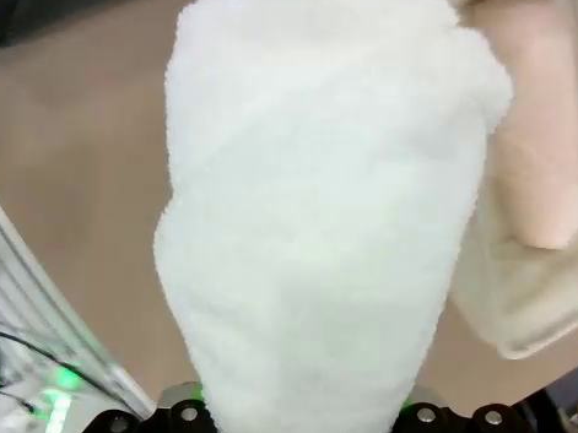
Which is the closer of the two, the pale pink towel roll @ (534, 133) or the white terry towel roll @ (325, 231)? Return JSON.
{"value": "white terry towel roll"}

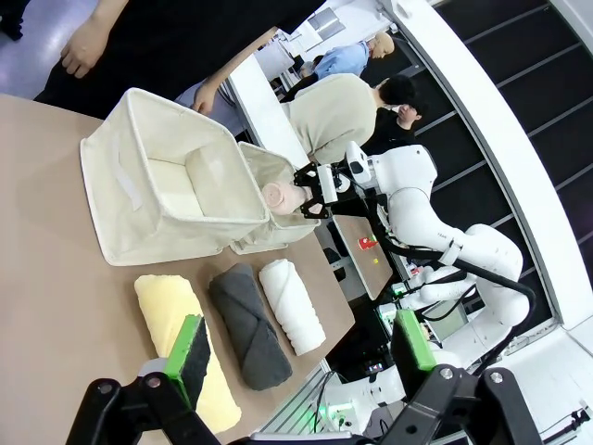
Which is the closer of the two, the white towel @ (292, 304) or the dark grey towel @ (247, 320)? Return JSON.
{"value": "dark grey towel"}

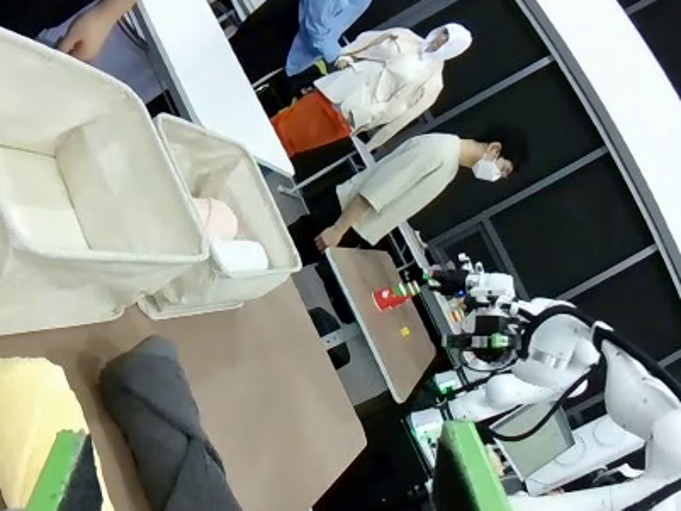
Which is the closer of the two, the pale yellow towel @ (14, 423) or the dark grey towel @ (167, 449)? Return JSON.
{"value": "pale yellow towel"}

